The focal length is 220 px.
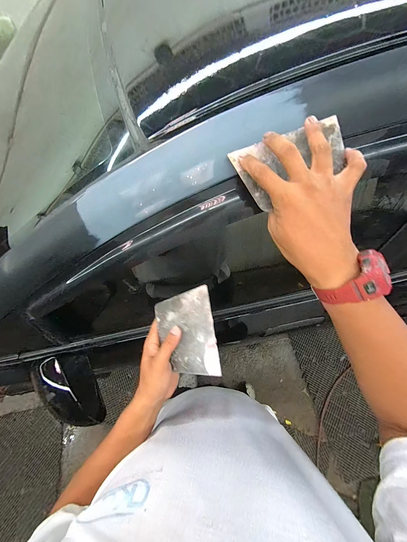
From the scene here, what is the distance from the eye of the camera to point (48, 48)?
882 millimetres

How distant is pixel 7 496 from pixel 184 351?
1736 mm

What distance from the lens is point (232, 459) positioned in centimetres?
27.8

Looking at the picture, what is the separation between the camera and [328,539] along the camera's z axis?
0.20 m

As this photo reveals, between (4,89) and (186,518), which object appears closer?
(186,518)

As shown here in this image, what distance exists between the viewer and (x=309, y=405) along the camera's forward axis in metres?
1.34

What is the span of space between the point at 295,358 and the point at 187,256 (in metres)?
1.12

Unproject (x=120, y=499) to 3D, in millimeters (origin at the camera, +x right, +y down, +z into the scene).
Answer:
(-87, 240, 230)

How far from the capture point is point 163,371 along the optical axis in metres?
0.35

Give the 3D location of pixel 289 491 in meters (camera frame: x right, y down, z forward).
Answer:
(0.097, 0.246, 0.245)

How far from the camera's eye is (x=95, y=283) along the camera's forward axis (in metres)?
0.71

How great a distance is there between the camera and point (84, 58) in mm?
899

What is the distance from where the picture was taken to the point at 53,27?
0.85 metres

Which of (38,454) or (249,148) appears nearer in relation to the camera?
(249,148)

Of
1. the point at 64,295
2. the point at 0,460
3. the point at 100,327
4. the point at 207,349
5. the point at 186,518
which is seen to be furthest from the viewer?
the point at 0,460

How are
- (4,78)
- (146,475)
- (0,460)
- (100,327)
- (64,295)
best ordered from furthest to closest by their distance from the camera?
(0,460) → (4,78) → (100,327) → (64,295) → (146,475)

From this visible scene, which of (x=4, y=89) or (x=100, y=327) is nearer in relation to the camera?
(x=100, y=327)

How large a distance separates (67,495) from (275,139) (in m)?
0.57

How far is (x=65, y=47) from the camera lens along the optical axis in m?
0.88

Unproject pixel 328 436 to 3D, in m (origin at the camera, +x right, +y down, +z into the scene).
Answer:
(0.711, 0.939, 1.247)

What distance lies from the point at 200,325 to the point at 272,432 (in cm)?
20.8

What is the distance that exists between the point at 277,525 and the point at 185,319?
25.4cm

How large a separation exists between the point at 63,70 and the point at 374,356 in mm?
1398
